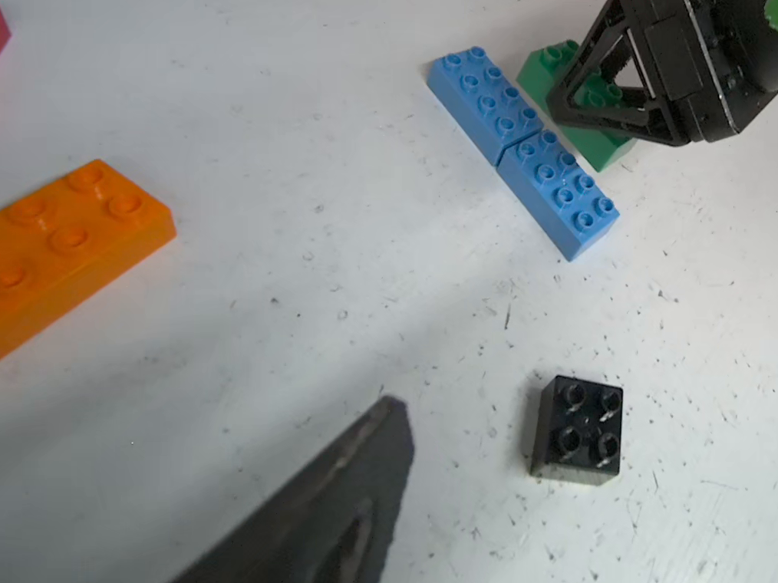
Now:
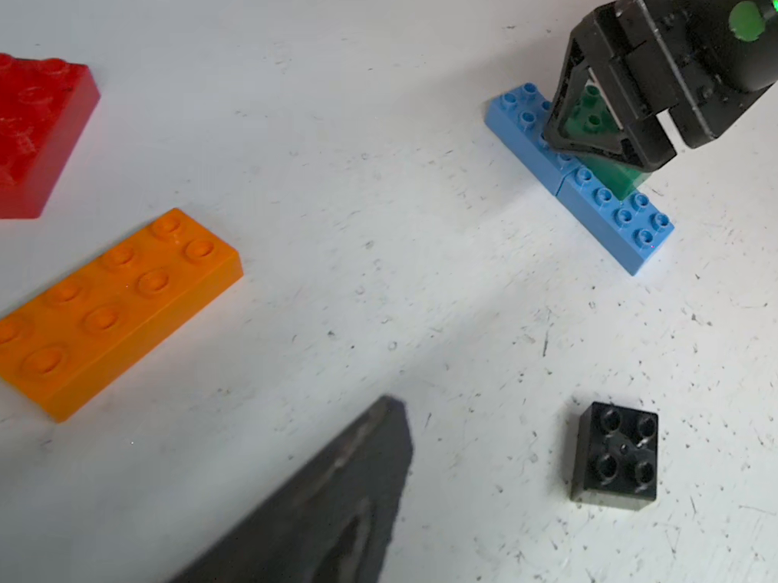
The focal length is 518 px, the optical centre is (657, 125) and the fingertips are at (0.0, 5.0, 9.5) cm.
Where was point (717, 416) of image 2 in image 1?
[681, 391]
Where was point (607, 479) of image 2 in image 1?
[569, 453]
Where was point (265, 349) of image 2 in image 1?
[200, 315]
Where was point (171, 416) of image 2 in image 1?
[89, 386]
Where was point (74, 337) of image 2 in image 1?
out of view
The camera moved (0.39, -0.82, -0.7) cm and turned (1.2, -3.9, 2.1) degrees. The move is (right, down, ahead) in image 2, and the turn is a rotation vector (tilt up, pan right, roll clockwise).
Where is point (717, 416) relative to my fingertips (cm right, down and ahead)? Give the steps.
Same point in image 1: (681, 391)
Lens distortion: small, but non-square pixels can throw off triangulation
Depth ≈ 26.5 cm
Right of the camera ≈ 3.1 cm
Down from the camera ≈ 14.0 cm
From the fingertips = (right, down, depth) − fingertips = (3.1, 14.0, 26.5) − (0.0, 5.0, 9.5) = (3.1, 9.0, 17.0) cm
Between the fingers? no
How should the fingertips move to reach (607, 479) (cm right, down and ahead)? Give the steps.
Same point in image 1: (569, 453)
Lens distortion: small, but non-square pixels can throw off triangulation
Depth ≈ 20.5 cm
Right of the camera ≈ -2.0 cm
Down from the camera ≈ 13.2 cm
From the fingertips = (right, down, depth) − fingertips = (-2.0, 13.2, 20.5) − (0.0, 5.0, 9.5) = (-2.0, 8.2, 11.0) cm
Between the fingers? no
